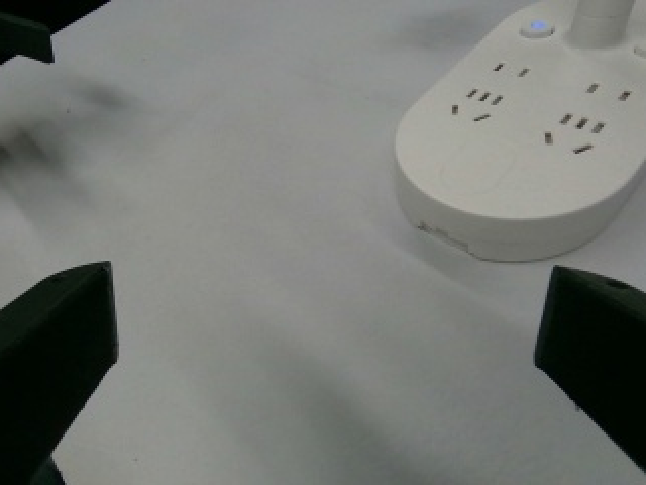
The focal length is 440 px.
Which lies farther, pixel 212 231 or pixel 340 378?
pixel 212 231

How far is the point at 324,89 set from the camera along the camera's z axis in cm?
30.2

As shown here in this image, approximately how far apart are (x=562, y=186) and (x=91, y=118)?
0.34 meters

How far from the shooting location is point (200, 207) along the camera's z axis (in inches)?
10.06

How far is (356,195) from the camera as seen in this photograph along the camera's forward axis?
0.778 feet

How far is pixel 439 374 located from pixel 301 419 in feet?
0.18

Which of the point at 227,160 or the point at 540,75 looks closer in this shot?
the point at 540,75

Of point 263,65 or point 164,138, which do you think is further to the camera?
point 263,65

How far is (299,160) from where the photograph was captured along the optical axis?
262 millimetres

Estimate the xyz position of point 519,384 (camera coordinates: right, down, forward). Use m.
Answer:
(0.071, 0.051, 0.166)

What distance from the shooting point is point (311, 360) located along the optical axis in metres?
0.18

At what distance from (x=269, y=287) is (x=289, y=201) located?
0.183ft

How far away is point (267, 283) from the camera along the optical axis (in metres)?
0.21

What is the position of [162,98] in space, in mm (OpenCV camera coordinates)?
(-128, -116, 339)

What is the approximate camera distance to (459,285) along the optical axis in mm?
194

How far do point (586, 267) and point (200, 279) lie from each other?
0.17 metres

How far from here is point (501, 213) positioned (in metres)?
0.18
